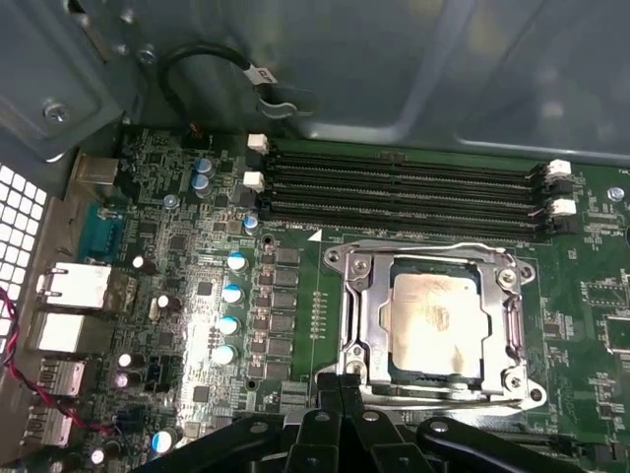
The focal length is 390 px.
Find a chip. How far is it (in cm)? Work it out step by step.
Pixel: (279, 347)
Opposite edges: (267, 347), (291, 347)
Size in pixels = 291 - 267 = 24 px
Real size ≈ 1.1 cm
Depth = focal length * real size / size in pixels = 390 * 1.1 / 24 = 17.9 cm
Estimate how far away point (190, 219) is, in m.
0.191
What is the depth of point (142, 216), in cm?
19.0
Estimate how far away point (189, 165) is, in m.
0.199
